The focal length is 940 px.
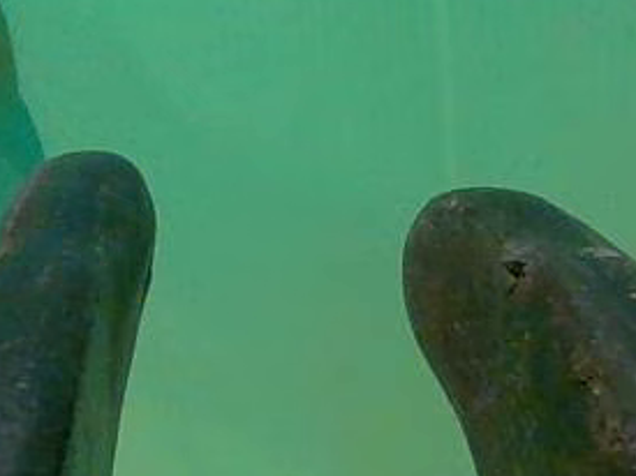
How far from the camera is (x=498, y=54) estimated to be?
0.671 ft

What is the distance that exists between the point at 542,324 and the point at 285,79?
147 mm

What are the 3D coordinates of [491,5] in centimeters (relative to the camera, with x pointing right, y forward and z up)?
(3.6, 19.8, 4.9)

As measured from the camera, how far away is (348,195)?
0.765ft

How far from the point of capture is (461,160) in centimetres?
22.3

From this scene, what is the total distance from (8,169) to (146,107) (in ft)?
0.147

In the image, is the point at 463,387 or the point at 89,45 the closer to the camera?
the point at 463,387

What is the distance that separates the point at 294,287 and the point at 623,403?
18.9cm

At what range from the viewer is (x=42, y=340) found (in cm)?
6.4

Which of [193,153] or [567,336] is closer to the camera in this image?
[567,336]

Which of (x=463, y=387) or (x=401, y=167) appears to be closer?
(x=463, y=387)

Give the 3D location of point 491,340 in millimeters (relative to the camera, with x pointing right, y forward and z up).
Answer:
(14, 82, -8)

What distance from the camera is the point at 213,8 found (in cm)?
20.4

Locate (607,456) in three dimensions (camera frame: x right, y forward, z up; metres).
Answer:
(0.019, 0.067, -0.015)

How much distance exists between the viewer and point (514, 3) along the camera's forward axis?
0.646ft

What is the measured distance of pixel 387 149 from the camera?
0.732ft

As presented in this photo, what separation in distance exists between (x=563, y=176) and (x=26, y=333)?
17.8 cm

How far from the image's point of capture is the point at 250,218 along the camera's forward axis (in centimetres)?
24.1

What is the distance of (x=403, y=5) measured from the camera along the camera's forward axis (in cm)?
20.0

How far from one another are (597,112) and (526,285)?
0.470 ft
